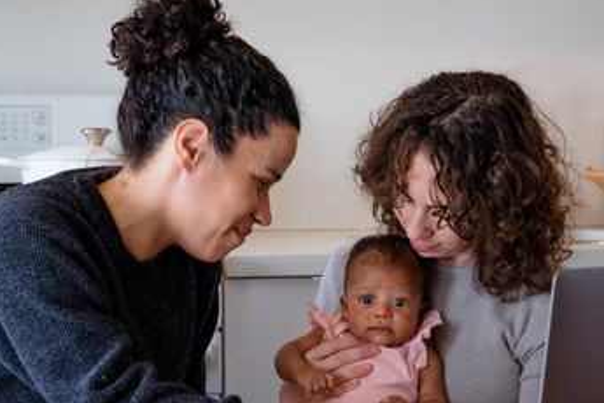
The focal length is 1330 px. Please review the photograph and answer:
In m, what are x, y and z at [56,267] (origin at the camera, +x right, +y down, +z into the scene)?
(-0.27, 0.07, 1.46)

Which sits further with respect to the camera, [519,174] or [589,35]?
[589,35]

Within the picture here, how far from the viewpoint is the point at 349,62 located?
312 centimetres

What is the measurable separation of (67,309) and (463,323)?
30.0 inches

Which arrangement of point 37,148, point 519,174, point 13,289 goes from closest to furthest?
point 13,289 < point 519,174 < point 37,148

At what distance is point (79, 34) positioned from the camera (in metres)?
3.02

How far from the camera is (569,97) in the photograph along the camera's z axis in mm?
3205

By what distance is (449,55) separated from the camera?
3154 mm

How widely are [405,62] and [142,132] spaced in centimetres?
160

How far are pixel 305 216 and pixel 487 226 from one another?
48.7 inches

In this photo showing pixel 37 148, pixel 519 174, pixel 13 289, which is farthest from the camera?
pixel 37 148

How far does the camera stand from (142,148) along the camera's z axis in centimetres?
163

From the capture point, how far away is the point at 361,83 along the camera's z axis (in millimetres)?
3127

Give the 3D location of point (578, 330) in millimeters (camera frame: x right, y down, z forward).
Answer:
(232, 108, 1118)

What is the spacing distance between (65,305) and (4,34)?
1.69m

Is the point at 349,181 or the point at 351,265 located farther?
the point at 349,181

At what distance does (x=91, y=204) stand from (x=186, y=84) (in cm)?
19

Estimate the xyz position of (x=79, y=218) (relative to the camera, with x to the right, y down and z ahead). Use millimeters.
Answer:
(-262, 20, 1573)

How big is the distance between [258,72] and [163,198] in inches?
7.7

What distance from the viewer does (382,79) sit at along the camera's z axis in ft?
10.3

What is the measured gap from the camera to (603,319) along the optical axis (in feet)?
3.70

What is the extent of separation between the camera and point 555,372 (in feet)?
3.67

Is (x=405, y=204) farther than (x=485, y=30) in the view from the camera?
No
